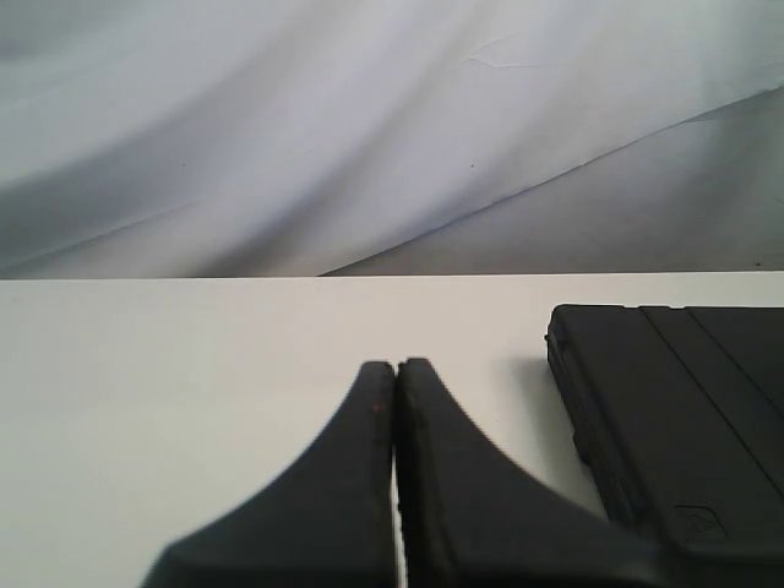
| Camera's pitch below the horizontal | 26° |
